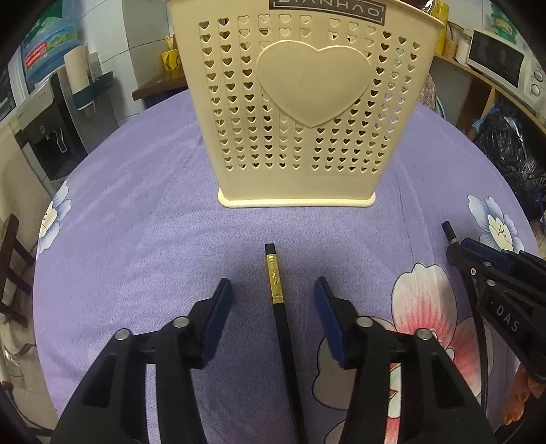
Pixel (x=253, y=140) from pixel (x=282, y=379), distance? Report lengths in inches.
Approximately 5.5 inches.
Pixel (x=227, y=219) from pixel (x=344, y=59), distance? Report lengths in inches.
Approximately 5.2 inches.
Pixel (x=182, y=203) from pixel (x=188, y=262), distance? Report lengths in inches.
Approximately 2.3 inches.
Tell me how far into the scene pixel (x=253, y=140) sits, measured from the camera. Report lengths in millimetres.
Around 117 millimetres.
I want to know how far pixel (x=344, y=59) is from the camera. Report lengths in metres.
About 0.070 metres.
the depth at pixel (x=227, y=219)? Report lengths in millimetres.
The camera is 156 millimetres from pixel (x=227, y=219).
